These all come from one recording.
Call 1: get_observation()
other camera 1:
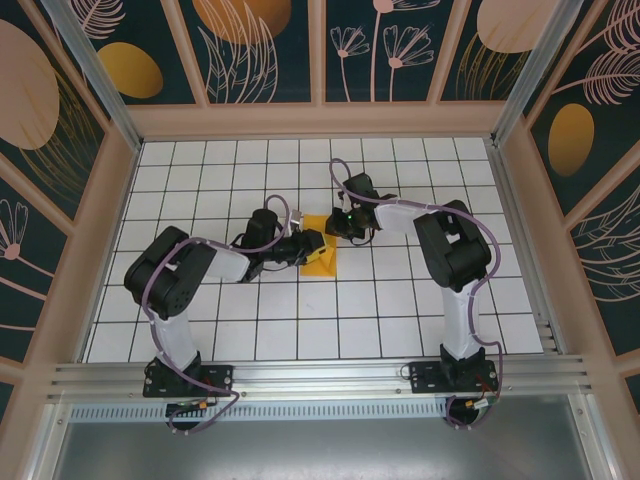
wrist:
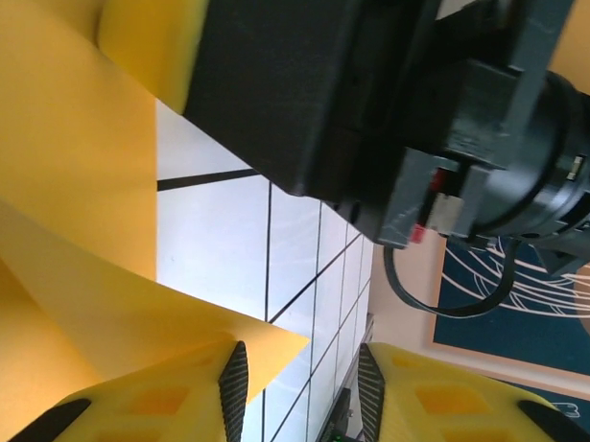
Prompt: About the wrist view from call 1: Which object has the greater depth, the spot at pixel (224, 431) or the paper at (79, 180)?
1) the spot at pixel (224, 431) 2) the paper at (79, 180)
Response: 2) the paper at (79, 180)

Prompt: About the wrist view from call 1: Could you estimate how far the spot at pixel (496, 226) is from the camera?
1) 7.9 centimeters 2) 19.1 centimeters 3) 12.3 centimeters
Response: 3) 12.3 centimeters

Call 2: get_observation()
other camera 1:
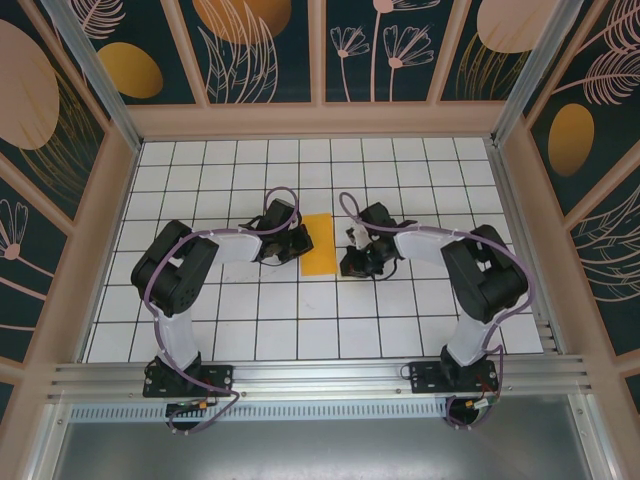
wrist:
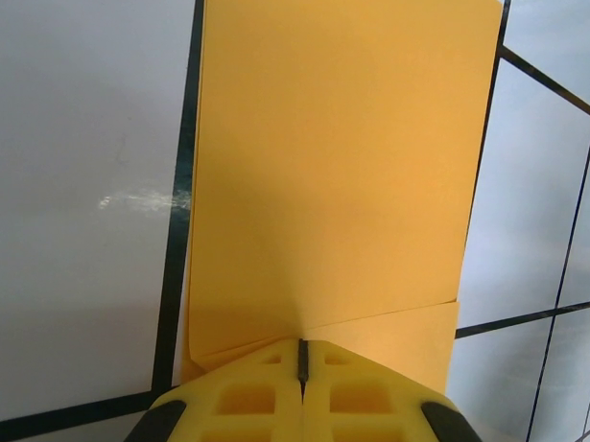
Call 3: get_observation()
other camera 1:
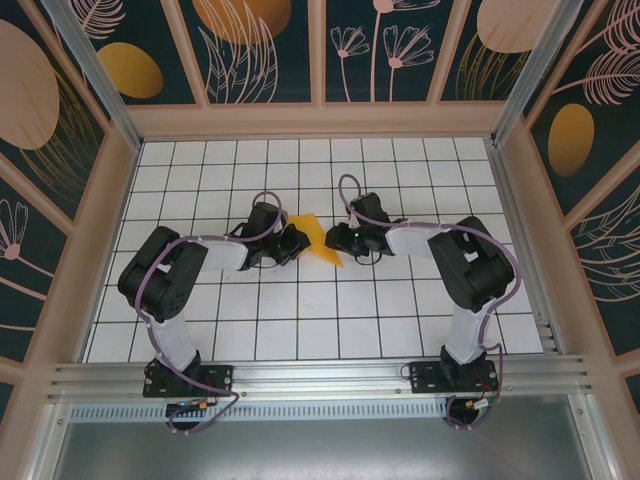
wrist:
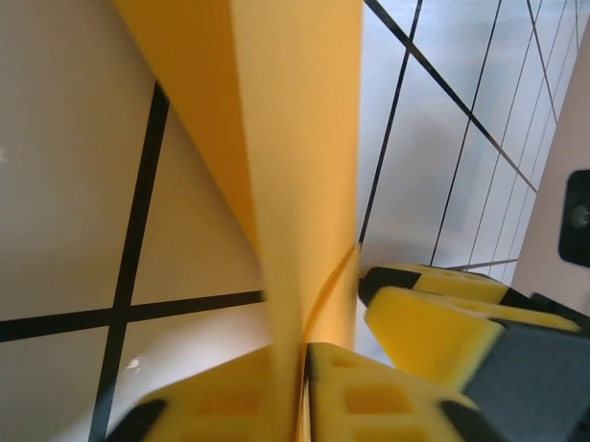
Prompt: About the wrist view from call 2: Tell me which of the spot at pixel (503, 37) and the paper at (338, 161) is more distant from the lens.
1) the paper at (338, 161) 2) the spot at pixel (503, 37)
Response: 2) the spot at pixel (503, 37)

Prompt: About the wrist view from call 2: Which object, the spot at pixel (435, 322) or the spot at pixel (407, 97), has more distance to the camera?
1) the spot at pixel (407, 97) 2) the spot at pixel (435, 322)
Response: 2) the spot at pixel (435, 322)

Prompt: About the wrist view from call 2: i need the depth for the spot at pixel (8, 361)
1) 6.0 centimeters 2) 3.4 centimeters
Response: 1) 6.0 centimeters

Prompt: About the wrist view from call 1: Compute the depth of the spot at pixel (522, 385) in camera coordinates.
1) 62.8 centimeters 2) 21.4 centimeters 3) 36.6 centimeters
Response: 1) 62.8 centimeters

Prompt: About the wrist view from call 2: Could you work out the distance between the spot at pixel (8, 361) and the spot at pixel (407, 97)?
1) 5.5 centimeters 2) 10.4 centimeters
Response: 2) 10.4 centimeters

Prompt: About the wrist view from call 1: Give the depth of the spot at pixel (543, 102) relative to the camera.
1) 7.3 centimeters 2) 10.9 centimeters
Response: 2) 10.9 centimeters

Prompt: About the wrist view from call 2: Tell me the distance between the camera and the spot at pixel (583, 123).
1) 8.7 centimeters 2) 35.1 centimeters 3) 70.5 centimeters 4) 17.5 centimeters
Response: 4) 17.5 centimeters

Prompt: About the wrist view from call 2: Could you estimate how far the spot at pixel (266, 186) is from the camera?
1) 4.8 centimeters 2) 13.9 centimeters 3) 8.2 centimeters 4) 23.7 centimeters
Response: 3) 8.2 centimeters

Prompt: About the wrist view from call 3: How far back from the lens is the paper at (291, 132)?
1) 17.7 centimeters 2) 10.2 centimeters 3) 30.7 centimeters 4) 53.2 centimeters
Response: 2) 10.2 centimeters

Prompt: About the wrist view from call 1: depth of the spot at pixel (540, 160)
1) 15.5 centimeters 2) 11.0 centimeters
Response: 2) 11.0 centimeters

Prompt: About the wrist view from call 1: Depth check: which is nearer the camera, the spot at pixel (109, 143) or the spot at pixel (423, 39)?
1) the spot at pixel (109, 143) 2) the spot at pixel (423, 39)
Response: 2) the spot at pixel (423, 39)

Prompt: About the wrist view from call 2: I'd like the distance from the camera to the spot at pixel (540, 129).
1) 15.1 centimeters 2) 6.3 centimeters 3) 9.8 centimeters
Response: 1) 15.1 centimeters

